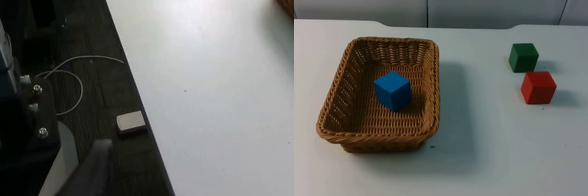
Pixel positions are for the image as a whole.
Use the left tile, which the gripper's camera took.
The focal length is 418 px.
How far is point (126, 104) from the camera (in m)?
1.430
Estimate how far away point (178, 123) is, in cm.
46.3
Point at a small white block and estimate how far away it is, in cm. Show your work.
Pixel: (130, 121)
Edge pixels: (128, 113), (133, 134)
Apparent size = √((133 − 128)² + (134 − 113)²) = 22 px
Actual size ≈ 6.7 cm
Distance from the camera = focal length × actual size / apparent size = 418 × 6.7 / 22 = 127.3 cm
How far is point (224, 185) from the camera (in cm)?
41.4
